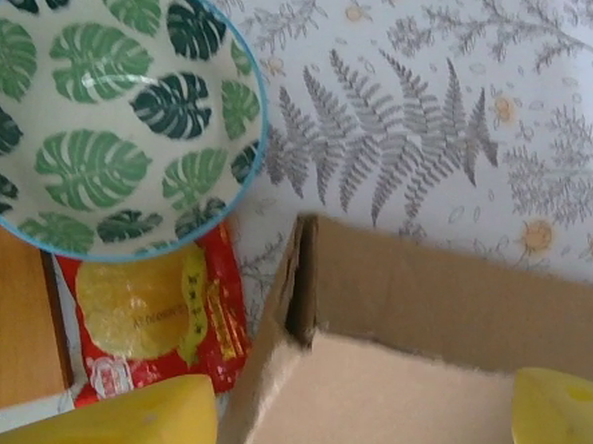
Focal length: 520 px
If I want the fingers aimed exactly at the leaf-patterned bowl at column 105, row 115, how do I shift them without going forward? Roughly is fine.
12cm to the left and 0cm up, then it's aligned.
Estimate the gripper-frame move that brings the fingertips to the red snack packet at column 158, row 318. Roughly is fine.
Using the gripper's own axes, the move from the fingertips to the red snack packet at column 158, row 318 is 9cm to the left, 8cm down and 12cm forward.
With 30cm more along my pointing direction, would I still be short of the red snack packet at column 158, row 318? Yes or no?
No
